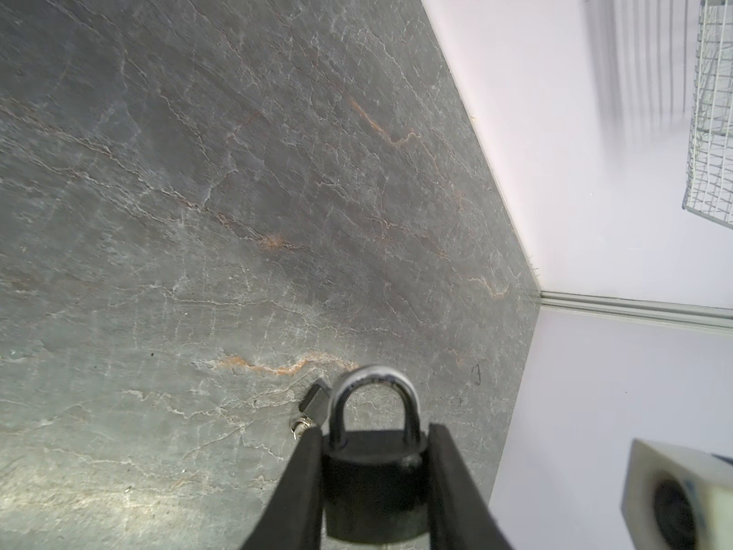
the silver shackle at (372,376) depth estimate = 0.09 metres.
distance camera to the black padlock at (373,480) = 0.08 metres.
range to the spot at pixel (453,400) = 0.52 metres.
the spot at pixel (326,294)/the spot at pixel (435,160) closer to camera = The spot at pixel (326,294).
distance from camera to the spot at pixel (704,453) = 0.09 metres.
camera range to the spot at pixel (117,206) = 0.20 metres.
